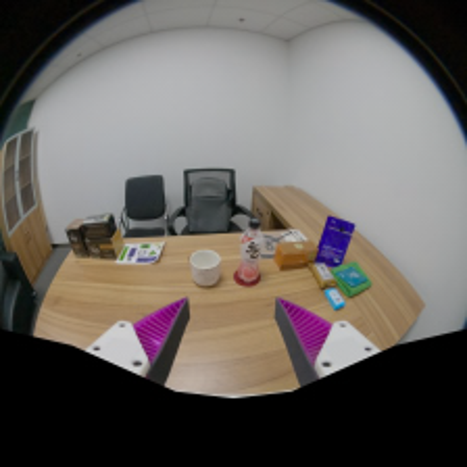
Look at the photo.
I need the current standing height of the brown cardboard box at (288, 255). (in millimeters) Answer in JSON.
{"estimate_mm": 78}
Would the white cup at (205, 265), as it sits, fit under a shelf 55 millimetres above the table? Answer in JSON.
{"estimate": false}
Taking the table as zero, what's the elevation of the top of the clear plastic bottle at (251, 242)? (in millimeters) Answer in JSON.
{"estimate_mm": 199}
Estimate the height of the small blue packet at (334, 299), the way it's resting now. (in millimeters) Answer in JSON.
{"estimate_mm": 23}
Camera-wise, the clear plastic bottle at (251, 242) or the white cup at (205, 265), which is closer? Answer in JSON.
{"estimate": "clear plastic bottle"}
